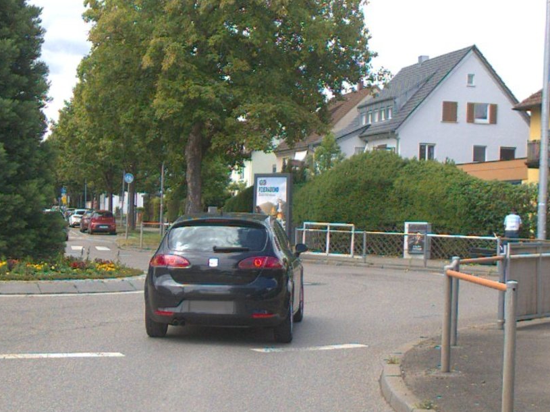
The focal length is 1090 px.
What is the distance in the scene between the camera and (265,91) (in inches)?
1757

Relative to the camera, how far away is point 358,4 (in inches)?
1854

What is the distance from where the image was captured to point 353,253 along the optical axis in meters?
37.1

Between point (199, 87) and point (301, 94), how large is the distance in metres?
6.58

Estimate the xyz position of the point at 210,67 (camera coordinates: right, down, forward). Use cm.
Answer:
(-273, -555, 4564)

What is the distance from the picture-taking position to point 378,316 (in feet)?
53.4

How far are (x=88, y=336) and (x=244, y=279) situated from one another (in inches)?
81.4

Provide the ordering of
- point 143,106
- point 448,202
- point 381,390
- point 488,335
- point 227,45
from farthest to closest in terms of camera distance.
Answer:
1. point 143,106
2. point 227,45
3. point 448,202
4. point 488,335
5. point 381,390

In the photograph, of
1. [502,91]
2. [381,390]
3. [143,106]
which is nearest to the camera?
[381,390]

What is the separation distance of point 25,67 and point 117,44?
19934 mm

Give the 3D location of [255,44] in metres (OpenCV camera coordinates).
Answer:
(-0.78, -5.97, 42.44)

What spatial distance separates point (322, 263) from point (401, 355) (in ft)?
73.9

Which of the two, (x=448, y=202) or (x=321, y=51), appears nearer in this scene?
(x=448, y=202)

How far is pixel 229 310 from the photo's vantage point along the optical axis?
11842 millimetres

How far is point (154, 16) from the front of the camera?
1752 inches

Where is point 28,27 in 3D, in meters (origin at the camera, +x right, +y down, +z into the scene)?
(-5.28, -3.64, 22.95)

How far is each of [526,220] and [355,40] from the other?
15171mm

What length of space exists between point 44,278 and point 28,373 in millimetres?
10449

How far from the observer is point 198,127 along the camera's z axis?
47682 millimetres

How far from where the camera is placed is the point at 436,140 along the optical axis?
7373 cm

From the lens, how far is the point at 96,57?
4439 cm

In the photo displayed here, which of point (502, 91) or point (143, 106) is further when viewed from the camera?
point (502, 91)

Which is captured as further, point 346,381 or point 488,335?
point 488,335
